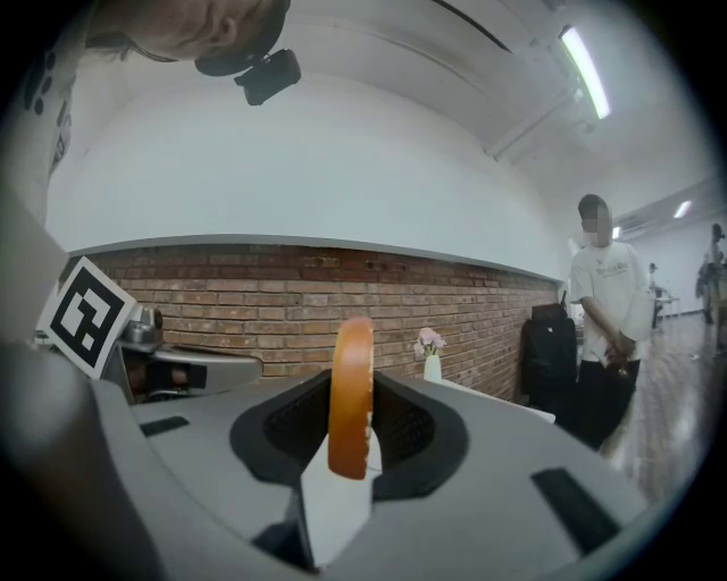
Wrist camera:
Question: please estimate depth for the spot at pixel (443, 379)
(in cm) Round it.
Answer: 84 centimeters.

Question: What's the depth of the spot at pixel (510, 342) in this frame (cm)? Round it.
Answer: 108 centimeters.

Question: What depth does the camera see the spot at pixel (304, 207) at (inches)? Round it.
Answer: 24 inches.

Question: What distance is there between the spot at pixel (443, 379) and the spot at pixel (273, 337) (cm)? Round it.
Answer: 89 centimeters.

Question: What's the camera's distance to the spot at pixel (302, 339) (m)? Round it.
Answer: 0.66 meters.

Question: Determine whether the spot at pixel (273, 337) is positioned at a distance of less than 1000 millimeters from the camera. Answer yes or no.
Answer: Yes.

